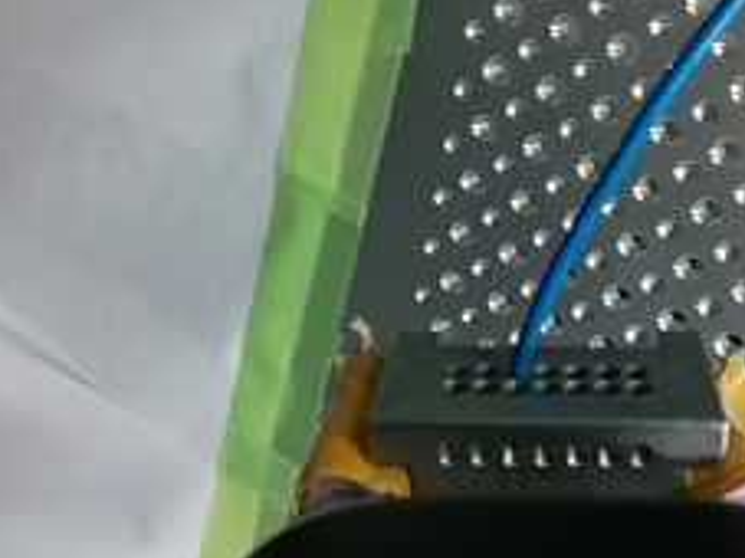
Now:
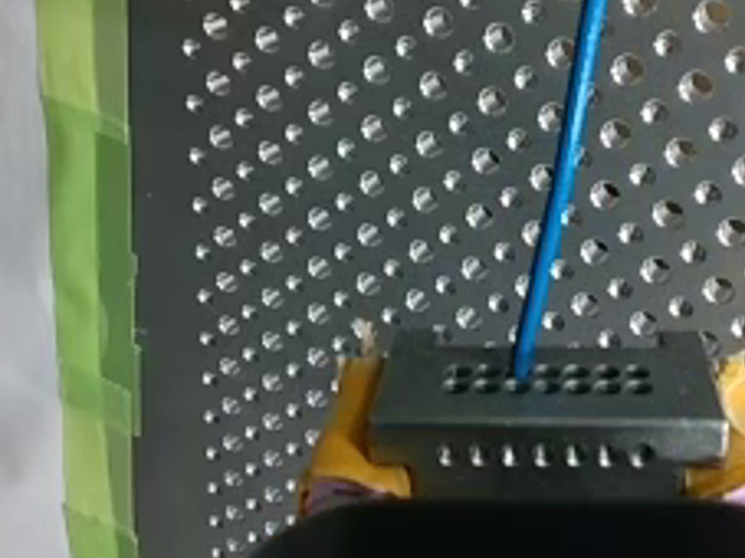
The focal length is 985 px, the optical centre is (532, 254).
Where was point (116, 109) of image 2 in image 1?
[357, 192]
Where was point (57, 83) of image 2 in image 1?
[299, 159]
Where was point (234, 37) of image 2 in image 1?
[502, 139]
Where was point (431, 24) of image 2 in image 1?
[718, 152]
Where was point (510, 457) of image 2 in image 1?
moved
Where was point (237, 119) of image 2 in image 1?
[486, 217]
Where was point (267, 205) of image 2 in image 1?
[496, 303]
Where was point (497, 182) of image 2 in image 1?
out of view
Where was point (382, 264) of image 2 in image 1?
hidden
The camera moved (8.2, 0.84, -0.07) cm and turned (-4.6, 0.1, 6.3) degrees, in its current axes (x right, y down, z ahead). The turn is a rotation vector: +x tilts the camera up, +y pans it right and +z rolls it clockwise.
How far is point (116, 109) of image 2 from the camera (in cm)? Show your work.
In image 1: (357, 192)
Lens distortion: small
Corrected for the turn = (357, 192) rotated by (4.6, -0.1, -6.3) degrees = (344, 132)
Shift in x = 344 − 116 = 228 px
Pixels from centre = 344 − 532 = -188 px
Depth = (focal length × move right − pixels from centre × move ahead) / shift = (985 × 8.2 − (-188) × (-0.07)) / 228 = (8077 − 13.16) / 228 = 8063.84 / 228 = 35.4 cm
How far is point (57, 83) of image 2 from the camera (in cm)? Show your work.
In image 1: (299, 159)
Lens distortion: small
Corrected for the turn = (299, 159) rotated by (4.6, -0.1, -6.3) degrees = (281, 105)
Shift in x = 281 − 57 = 224 px
Pixels from centre = 281 − 532 = -251 px
Depth = (focal length × move right − pixels from centre × move ahead) / shift = (985 × 8.2 − (-251) × (-0.07)) / 224 = (8077 − 17.57) / 224 = 8059.43 / 224 = 36.0 cm
